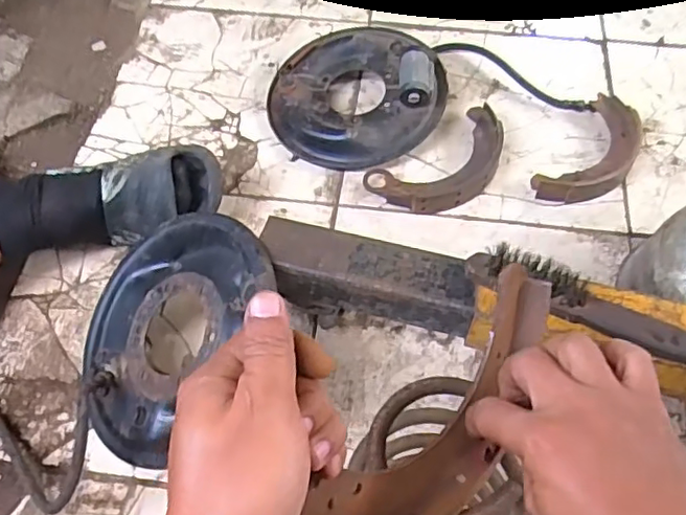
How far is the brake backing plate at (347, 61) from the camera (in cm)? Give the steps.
Edge pixels: (267, 99), (447, 99)
Actual span across the view ≈ 27.4 cm
Span in pixels = 447 − 267 = 180 px
Focal length ≈ 630 px
Distance = focal length × actual span ÷ span in pixels = 630 × 27.4 ÷ 180 = 95.9 cm
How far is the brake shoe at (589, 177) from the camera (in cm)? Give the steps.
Edge pixels: (620, 100), (540, 200)
Actual span across the view ≈ 18.6 cm
Span in pixels = √((620 − 540)² + (200 − 100)²) = 128 px
Distance = focal length × actual span ÷ span in pixels = 630 × 18.6 ÷ 128 = 91.5 cm
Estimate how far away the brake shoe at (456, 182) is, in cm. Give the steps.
Edge pixels: (369, 192), (495, 115)
Actual span across the view ≈ 21.2 cm
Span in pixels = √((495 − 369)² + (192 − 115)²) = 148 px
Distance = focal length × actual span ÷ span in pixels = 630 × 21.2 ÷ 148 = 90.2 cm
